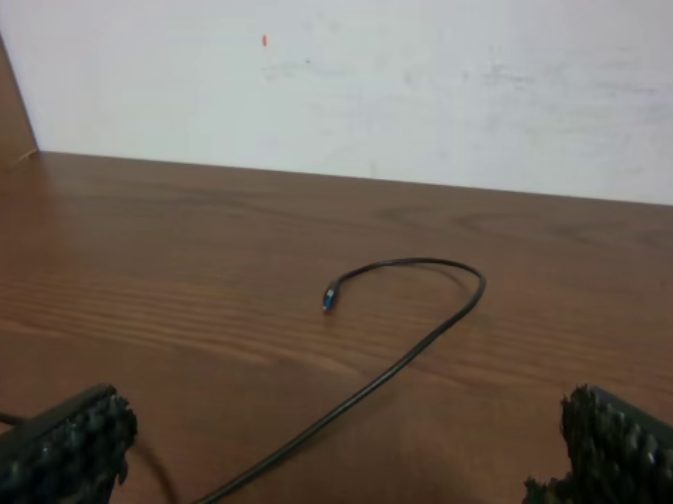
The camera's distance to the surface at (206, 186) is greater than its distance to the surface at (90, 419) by 49.5cm.
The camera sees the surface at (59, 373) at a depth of 31.4cm.
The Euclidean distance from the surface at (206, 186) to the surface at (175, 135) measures 10.8cm.
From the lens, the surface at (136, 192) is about 56.3cm away.
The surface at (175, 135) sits 63.0cm from the camera.
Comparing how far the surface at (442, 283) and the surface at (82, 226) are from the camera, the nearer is the surface at (442, 283).
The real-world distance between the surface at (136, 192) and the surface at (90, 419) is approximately 52.7cm.
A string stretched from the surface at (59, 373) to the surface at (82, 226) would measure 22.2cm.
